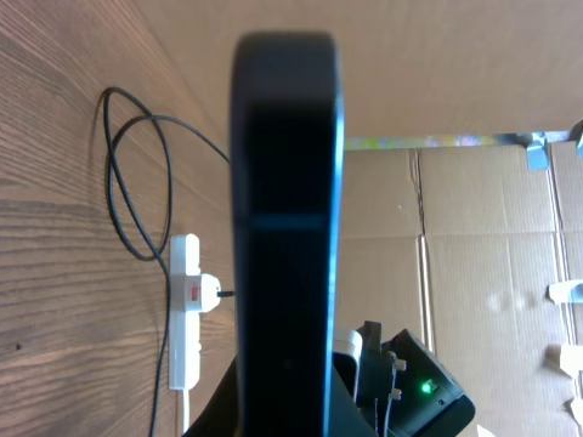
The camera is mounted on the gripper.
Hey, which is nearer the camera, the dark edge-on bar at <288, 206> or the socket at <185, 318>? the dark edge-on bar
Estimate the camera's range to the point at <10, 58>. roughly 0.268 m
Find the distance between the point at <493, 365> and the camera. roughly 0.858 m
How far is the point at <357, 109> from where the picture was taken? roughly 0.777 m
